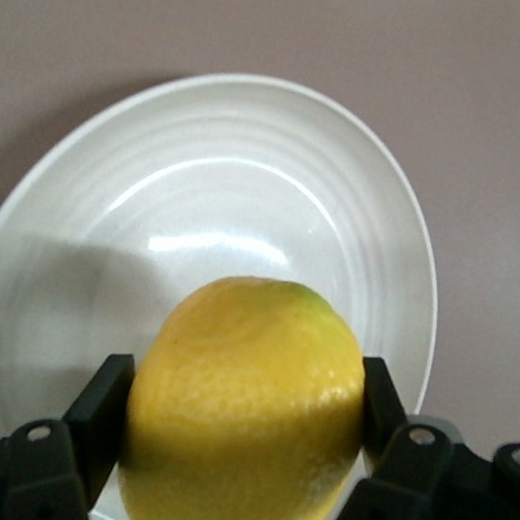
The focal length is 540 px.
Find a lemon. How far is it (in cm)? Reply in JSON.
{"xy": [244, 405], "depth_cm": 12.1}
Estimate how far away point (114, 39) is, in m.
0.190
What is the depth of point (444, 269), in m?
0.288
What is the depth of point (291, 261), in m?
0.224
